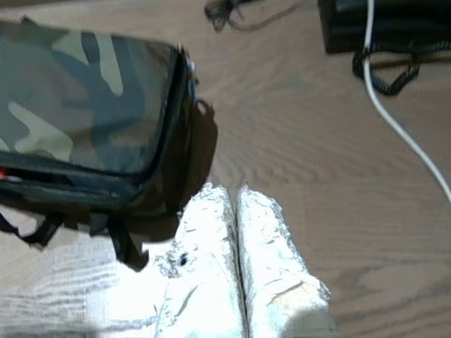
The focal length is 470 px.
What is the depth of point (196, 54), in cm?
75.0
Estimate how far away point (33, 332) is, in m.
0.66
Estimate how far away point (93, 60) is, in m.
0.55
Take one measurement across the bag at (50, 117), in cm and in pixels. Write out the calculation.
True size ≈ 30.5 cm
Edges: (28, 243), (66, 29)
Size in the image = √((66 - 28)² + (243 - 29)²) = 217 px
